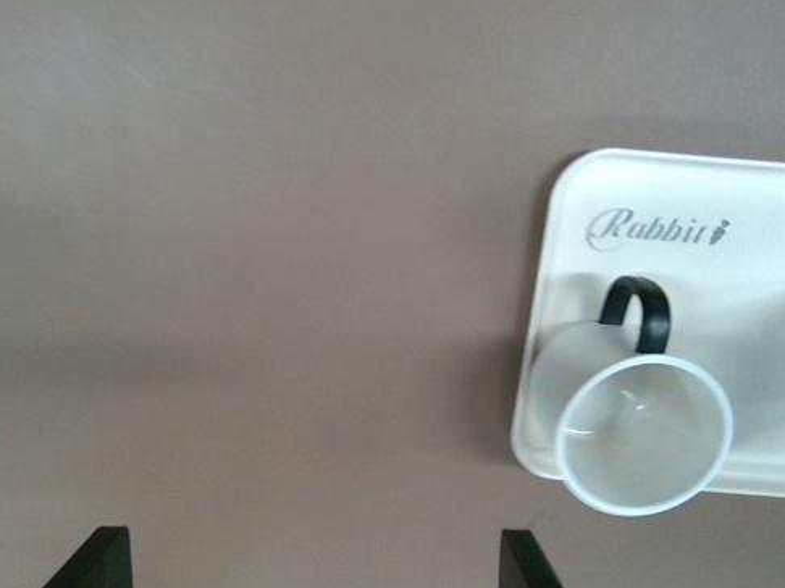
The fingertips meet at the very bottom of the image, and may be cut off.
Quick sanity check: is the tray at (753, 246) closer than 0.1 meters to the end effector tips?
No
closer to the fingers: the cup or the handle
The handle
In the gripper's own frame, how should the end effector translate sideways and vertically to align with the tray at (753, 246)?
0.262 meters right, 0.093 meters up
